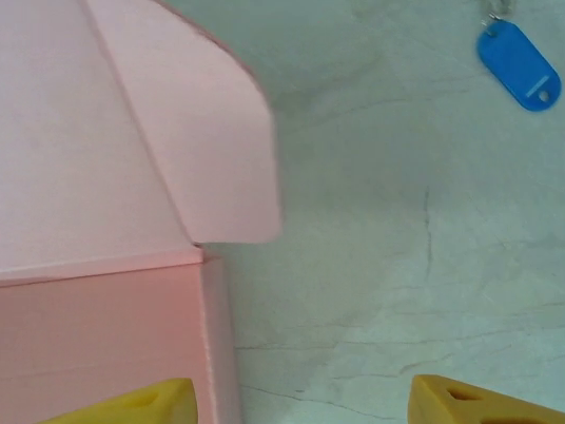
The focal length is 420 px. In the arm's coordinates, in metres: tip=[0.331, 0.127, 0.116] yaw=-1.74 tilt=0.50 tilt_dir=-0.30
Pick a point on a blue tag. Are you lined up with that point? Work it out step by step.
Blue tag: pixel (507, 52)
Where the gripper would land: (285, 325)
Offset right in the picture: about 0.107 m
Offset up in the picture: about 0.130 m
Picture right, in the arm's axes = (cos(yaw), sin(yaw)) = (cos(-1.74), sin(-1.74)) = (-0.168, -0.986)
Picture up, in the arm's axes = (-sin(yaw), cos(yaw)) = (0.986, -0.168)
Move = offset right * picture right + offset up * picture up = 0.107 * (-0.168, -0.986) + 0.130 * (0.986, -0.168) = (0.110, -0.127) m
Goal = tip + move = (0.331, 0.127) + (0.110, -0.127) = (0.441, 0.000) m
Length of the move = sqrt(0.110^2 + (-0.127)^2) = 0.168 m
Lined up (within 0.02 m)? 0.168 >= 0.02, so no
